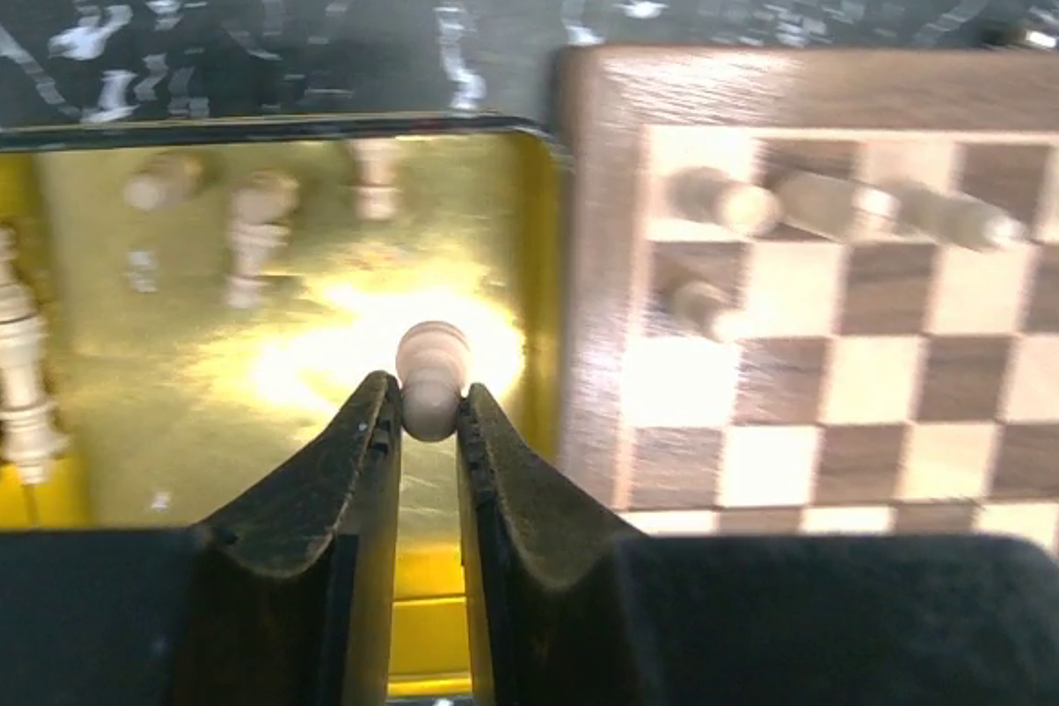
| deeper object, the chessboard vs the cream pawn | the chessboard |
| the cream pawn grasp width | 1.3 cm |
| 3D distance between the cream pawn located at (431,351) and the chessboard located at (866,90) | 15.9 cm |
